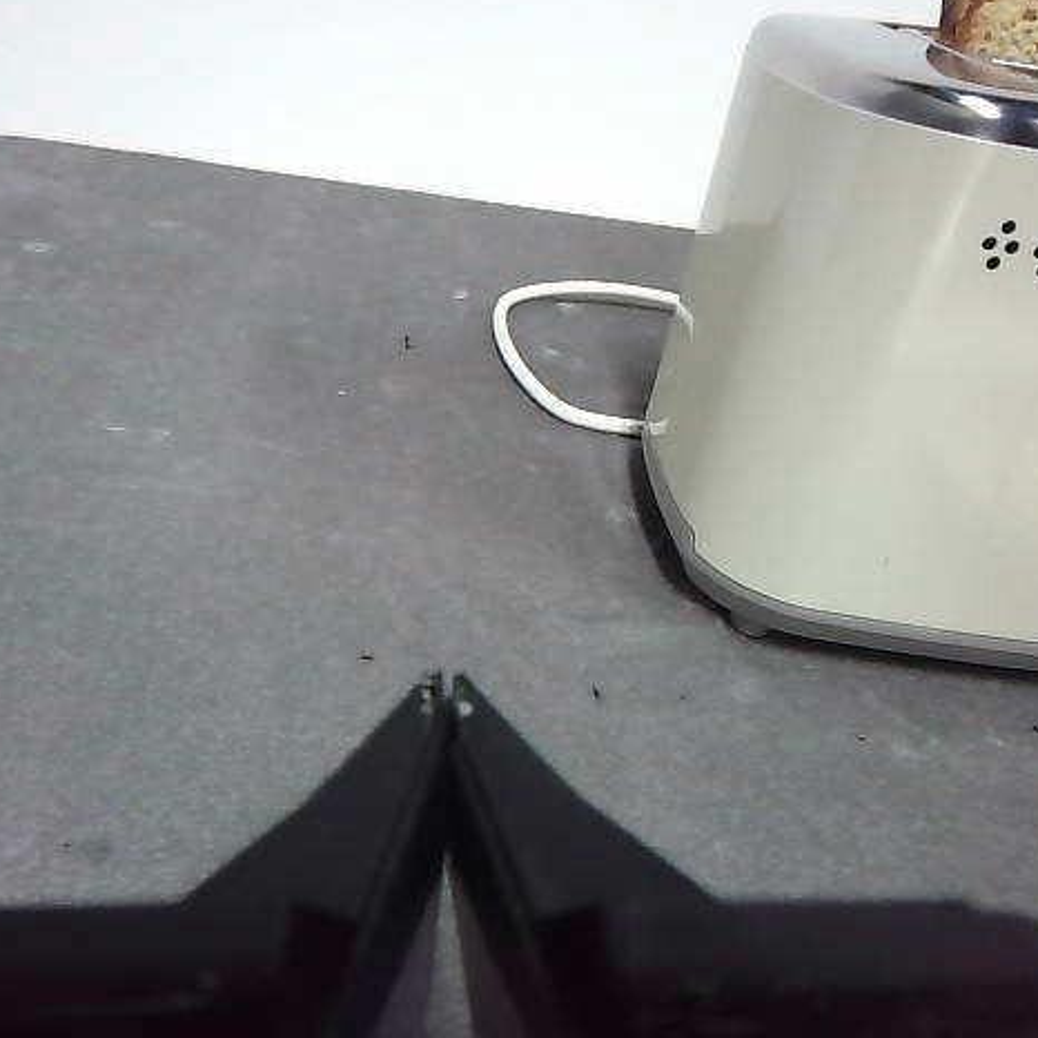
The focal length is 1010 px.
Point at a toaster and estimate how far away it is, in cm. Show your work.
Location: (889, 435)
Endpoints: (880, 646), (948, 51)
Apparent size = √((948 - 880)² + (646 - 51)²) = 599 px
Actual size ≈ 17.8 cm
Depth = focal length · actual size / apparent size = 1010 · 17.8 / 599 = 30.0 cm
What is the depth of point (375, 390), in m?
0.47
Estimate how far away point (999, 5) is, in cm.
31.4
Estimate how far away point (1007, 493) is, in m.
0.29
